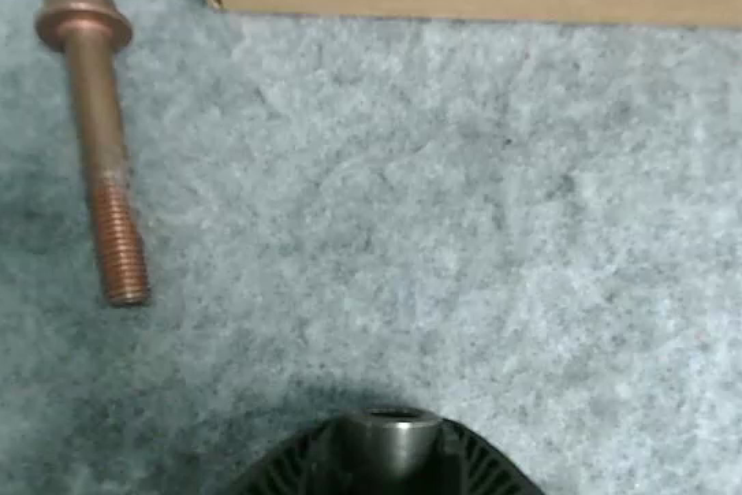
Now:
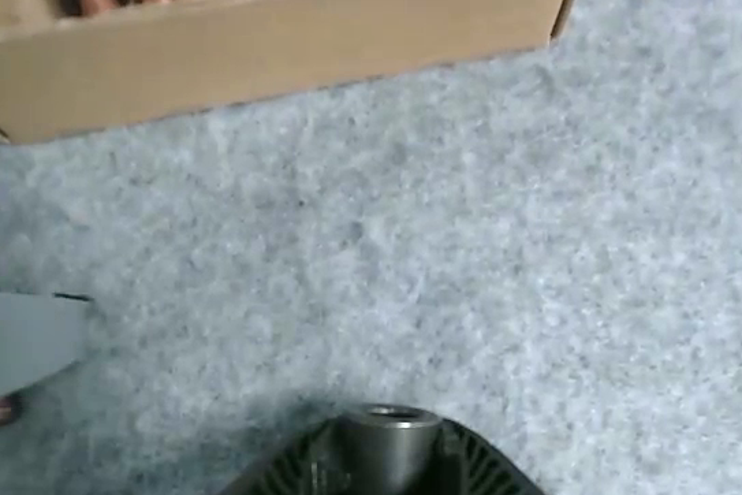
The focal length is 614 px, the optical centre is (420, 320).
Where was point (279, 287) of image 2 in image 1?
[474, 225]
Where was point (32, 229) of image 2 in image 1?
[227, 103]
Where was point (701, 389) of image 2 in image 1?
out of view
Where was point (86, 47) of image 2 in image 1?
out of view
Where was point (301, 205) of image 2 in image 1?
[508, 144]
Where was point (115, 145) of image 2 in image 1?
[325, 36]
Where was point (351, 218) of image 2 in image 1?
[562, 169]
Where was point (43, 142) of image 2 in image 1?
[251, 14]
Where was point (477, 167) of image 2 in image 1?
[706, 146]
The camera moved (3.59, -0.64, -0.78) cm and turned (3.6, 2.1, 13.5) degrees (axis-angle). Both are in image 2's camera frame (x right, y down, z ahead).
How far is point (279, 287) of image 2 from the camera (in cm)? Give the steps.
In image 1: (474, 225)
Lens distortion: small
Corrected for the turn = (474, 225) rotated by (-3.6, -2.1, -13.5) degrees = (432, 257)
Disparity in x = 432 - 279 = 153 px
Pixels from centre = 432 - 420 = 12 px
Depth = (focal length · move right - pixels from centre · move ahead) / disparity = (614 · 3.59 - 12 · (-0.78)) / 153 = (2204.26 - (-9.36)) / 153 = 2213.62 / 153 = 14.5 cm
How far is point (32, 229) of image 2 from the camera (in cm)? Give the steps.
In image 1: (227, 103)
Lens distortion: small
Corrected for the turn = (227, 103) rotated by (-3.6, -2.1, -13.5) degrees = (165, 196)
Disparity in x = 165 - 32 = 133 px
Pixels from centre = 165 - 420 = -255 px
Depth = (focal length · move right - pixels from centre · move ahead) / disparity = (614 · 3.59 - (-255) · (-0.78)) / 133 = (2204.26 - 198.9) / 133 = 2005.36 / 133 = 15.1 cm
